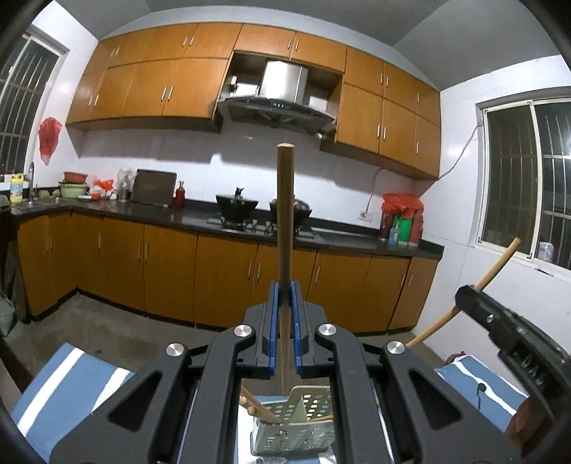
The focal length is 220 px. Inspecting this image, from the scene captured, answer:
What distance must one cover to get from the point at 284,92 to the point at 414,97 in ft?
4.056

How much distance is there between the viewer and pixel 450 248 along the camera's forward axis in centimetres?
147.1

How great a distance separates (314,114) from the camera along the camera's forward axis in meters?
1.371

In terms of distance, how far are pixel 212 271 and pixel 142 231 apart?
1.763ft

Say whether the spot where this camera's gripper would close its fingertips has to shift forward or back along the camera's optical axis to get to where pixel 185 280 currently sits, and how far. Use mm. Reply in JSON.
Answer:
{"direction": "forward", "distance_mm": 1172}

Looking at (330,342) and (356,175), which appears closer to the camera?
(330,342)

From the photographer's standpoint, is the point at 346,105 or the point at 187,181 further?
the point at 187,181

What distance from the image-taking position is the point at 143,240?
1.212 m

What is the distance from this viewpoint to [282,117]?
149.9cm

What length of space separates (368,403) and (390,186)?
7.483 ft

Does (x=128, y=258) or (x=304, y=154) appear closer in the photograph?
(x=128, y=258)

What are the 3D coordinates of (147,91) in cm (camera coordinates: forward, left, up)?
(120.8, 107.3, 109.8)

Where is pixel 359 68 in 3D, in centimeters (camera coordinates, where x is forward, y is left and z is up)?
(140.4, -62.8, 137.4)

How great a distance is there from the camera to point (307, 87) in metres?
1.731

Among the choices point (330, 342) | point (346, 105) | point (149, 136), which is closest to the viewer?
point (330, 342)

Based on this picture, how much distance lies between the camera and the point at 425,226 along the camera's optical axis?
5.998 feet

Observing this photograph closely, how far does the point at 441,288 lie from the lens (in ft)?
4.885

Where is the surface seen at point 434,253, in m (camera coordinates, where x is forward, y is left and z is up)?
(1.615, -1.327, -0.191)

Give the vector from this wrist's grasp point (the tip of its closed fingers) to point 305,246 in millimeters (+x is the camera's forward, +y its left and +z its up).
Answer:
(1247, -129, -58)

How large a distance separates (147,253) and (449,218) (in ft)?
7.739

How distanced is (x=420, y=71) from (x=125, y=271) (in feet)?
10.336

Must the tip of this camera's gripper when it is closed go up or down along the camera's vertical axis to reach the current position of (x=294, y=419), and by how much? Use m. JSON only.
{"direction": "down", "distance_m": 0.235}

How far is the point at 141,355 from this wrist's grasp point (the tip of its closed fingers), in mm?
1377

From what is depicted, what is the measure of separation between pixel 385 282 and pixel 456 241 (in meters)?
0.729

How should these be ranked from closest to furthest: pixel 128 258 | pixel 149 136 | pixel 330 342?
pixel 330 342, pixel 128 258, pixel 149 136

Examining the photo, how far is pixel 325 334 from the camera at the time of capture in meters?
0.073

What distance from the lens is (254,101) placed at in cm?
130.0
